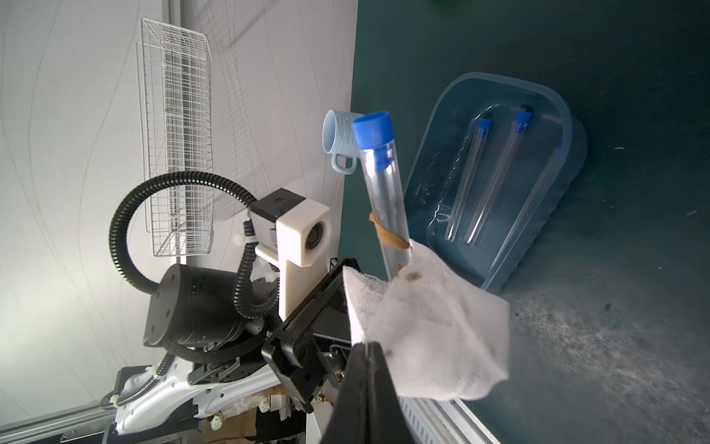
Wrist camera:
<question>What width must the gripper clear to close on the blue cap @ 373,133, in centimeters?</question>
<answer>1.5 centimeters.</answer>
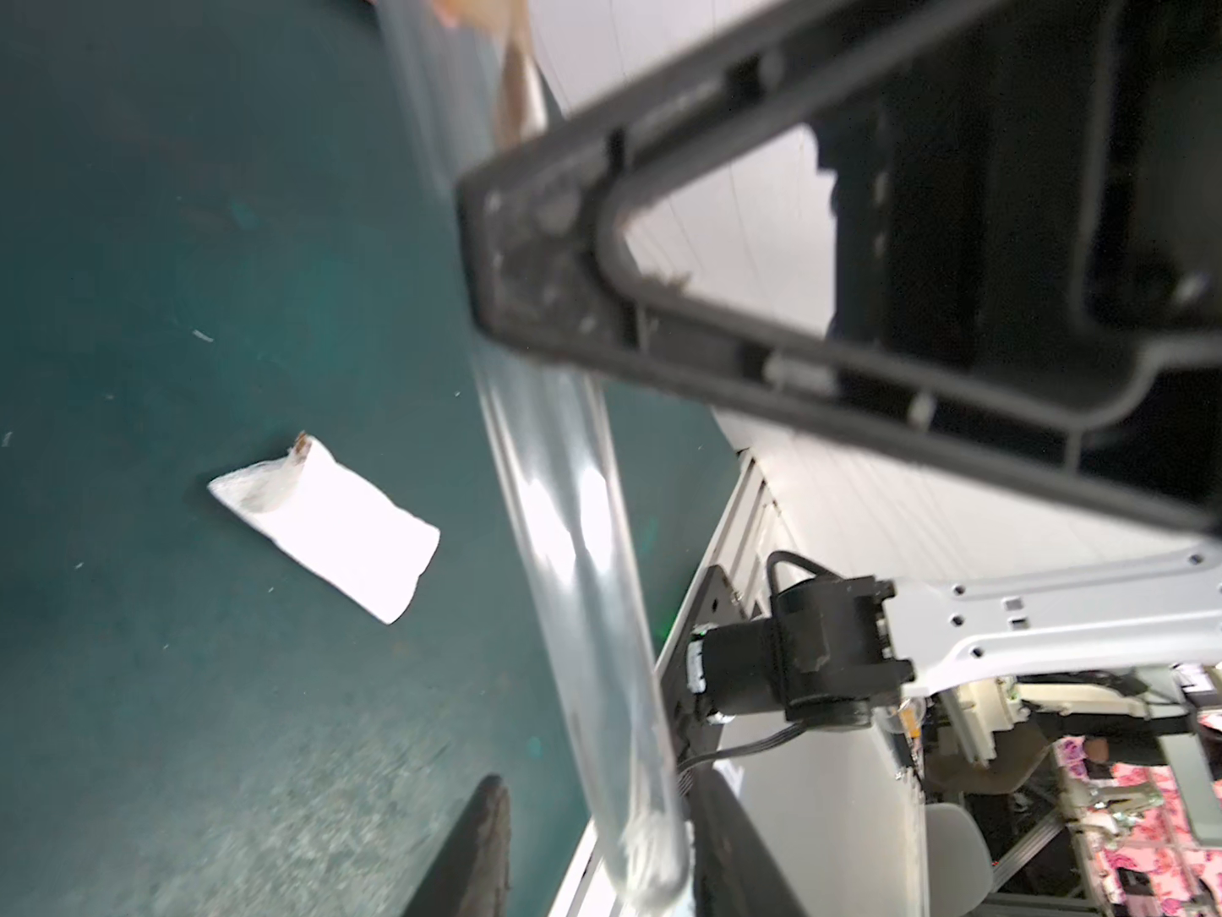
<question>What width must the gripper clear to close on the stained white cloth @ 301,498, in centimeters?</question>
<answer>4.2 centimeters.</answer>
